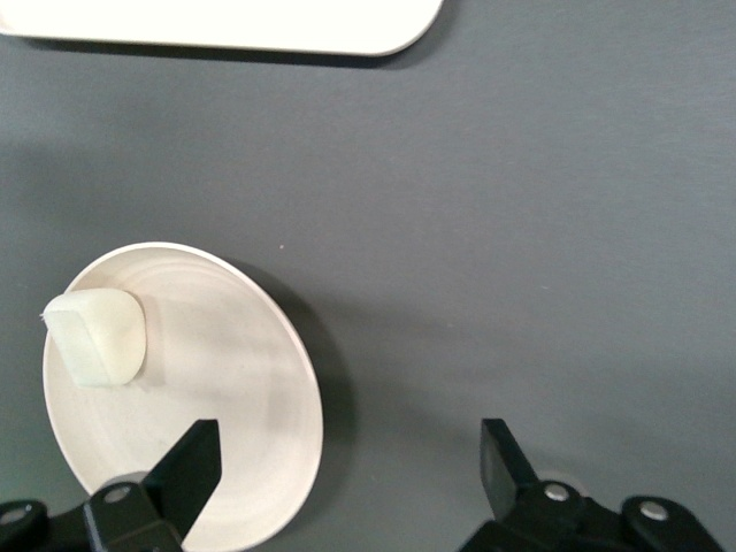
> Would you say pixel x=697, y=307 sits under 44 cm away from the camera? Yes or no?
yes
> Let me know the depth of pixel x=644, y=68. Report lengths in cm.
20.9 cm
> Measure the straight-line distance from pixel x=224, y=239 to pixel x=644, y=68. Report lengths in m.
0.243 m
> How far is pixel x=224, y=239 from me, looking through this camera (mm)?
276 mm
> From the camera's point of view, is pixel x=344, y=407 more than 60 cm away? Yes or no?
no
